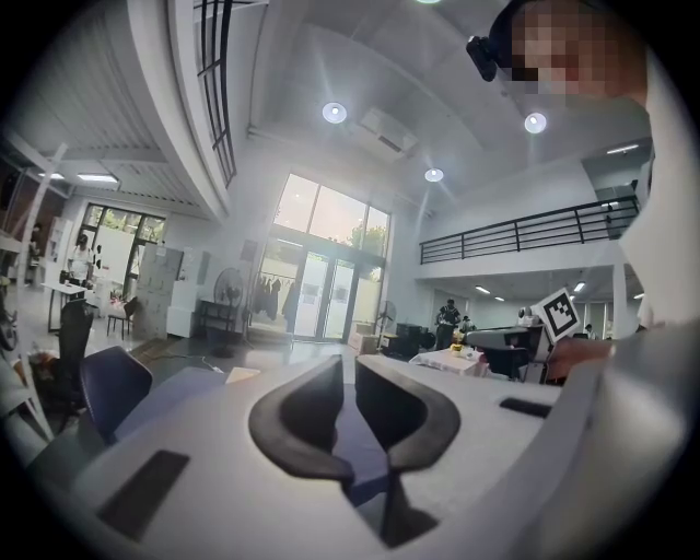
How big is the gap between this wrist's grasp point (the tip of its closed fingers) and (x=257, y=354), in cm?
327.2

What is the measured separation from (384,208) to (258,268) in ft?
14.040

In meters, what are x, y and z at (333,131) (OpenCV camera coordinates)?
(-0.348, -3.604, 3.294)

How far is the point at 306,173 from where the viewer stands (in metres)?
4.011

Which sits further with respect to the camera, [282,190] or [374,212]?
[374,212]

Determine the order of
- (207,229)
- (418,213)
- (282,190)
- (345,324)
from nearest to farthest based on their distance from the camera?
1. (207,229)
2. (282,190)
3. (345,324)
4. (418,213)

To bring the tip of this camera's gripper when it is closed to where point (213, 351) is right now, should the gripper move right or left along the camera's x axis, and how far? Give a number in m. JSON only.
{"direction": "left", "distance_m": 2.211}

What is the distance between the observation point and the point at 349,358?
3.438 m

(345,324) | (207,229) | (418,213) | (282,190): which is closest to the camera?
(207,229)

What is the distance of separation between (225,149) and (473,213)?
246.84 inches

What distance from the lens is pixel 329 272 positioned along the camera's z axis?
4376mm

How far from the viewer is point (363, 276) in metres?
4.821

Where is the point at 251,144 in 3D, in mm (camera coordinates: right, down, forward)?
(-2450, -3369, 3165)

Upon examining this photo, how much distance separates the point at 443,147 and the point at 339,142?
269.6cm

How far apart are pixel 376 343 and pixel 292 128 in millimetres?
6062

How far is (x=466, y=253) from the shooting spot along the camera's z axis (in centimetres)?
407.3

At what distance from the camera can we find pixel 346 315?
14.870 feet

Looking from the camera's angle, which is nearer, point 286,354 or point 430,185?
point 286,354

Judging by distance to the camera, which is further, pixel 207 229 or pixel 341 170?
pixel 341 170

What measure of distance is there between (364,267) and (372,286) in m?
0.619

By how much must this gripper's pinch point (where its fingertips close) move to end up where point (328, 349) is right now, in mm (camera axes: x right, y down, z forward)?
(-454, 1710, 3653)

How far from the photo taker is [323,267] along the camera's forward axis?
4.307 metres

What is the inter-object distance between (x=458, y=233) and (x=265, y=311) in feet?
18.218

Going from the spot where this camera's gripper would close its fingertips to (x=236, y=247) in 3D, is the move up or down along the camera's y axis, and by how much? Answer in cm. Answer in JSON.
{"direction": "up", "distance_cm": 66.6}

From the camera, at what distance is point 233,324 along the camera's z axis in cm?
288.4

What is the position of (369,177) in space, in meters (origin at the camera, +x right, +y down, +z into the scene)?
(0.625, -2.813, 4.236)

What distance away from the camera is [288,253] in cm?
386.0
